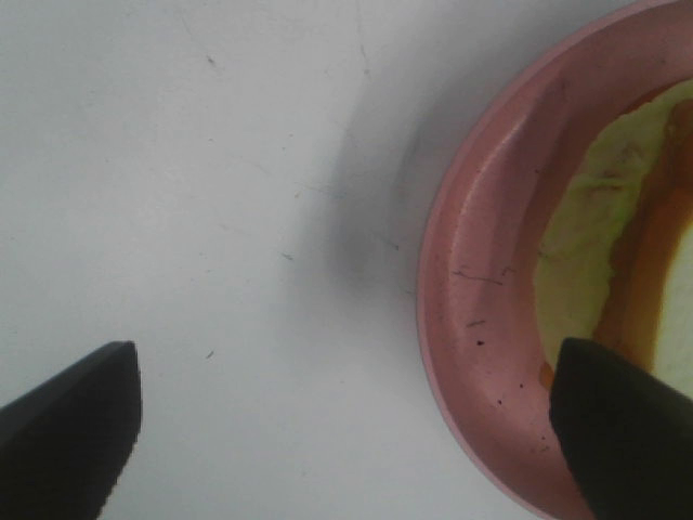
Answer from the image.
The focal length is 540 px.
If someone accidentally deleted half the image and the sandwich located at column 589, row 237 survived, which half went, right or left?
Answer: left
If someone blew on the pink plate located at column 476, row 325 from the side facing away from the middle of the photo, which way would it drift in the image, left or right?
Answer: left
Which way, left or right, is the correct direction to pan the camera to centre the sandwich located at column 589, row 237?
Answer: right
